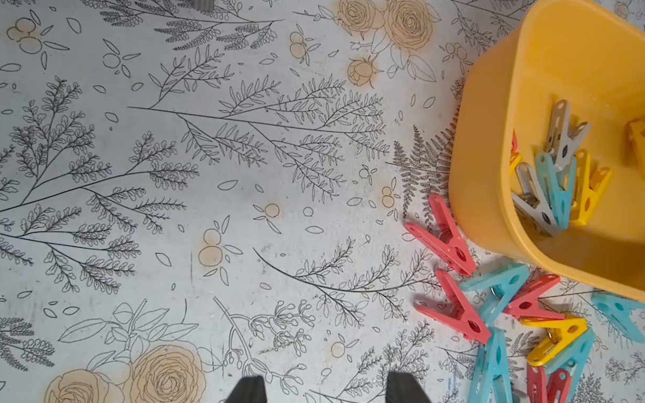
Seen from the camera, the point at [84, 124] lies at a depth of 18.1 cm.
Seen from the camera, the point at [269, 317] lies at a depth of 20.7 cm.
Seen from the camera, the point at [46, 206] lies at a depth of 17.4 cm.
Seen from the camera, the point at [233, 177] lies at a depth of 20.4 cm.
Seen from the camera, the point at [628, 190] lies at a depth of 30.4 cm.
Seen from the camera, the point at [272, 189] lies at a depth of 21.1 cm.
